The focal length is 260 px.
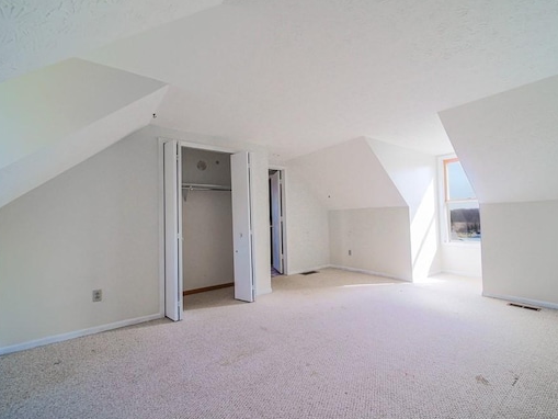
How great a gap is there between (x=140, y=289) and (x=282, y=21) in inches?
121

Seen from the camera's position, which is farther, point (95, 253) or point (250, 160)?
point (250, 160)

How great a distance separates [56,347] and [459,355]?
11.9 feet

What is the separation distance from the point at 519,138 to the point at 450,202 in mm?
2461

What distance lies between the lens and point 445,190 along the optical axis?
5202mm

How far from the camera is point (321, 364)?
6.91 feet

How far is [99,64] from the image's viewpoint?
1980 mm

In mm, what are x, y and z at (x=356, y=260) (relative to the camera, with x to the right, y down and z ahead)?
(1689, 1106, 5659)

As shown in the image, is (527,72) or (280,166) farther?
(280,166)

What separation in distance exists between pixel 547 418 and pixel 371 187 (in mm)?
3775

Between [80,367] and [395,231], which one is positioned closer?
[80,367]

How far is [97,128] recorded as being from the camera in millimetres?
2156

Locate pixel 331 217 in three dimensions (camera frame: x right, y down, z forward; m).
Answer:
(1.27, 0.20, 6.28)

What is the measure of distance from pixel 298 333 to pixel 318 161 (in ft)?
10.8

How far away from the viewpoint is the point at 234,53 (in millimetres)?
1903

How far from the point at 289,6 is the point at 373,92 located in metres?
1.36

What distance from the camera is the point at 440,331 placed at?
2635 mm

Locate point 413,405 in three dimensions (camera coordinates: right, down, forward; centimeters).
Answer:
(84, 122, 161)

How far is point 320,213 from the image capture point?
245 inches

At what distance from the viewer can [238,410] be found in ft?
5.34

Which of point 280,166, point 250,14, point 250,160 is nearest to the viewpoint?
point 250,14

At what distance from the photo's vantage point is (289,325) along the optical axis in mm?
2913

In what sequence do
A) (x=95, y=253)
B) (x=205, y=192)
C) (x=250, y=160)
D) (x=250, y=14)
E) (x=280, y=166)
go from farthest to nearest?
(x=280, y=166) → (x=205, y=192) → (x=250, y=160) → (x=95, y=253) → (x=250, y=14)
